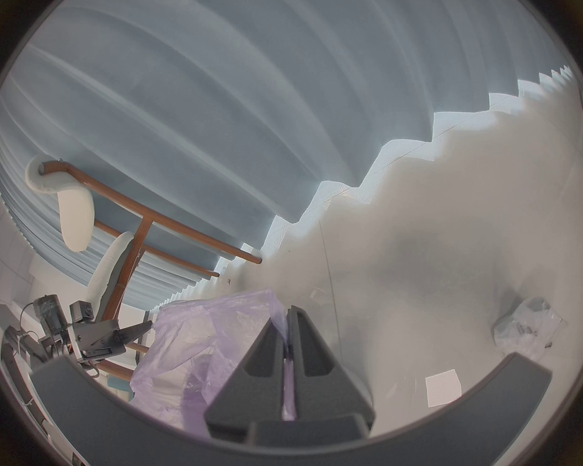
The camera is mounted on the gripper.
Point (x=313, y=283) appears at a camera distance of 15.7 inches.
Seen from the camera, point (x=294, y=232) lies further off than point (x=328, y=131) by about 10.5 inches.
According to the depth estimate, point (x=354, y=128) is 12.3 inches from the camera.
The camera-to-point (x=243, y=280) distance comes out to 24.4 inches.
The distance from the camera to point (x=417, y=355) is 7.2 inches.
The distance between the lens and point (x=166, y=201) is 16.0 inches.
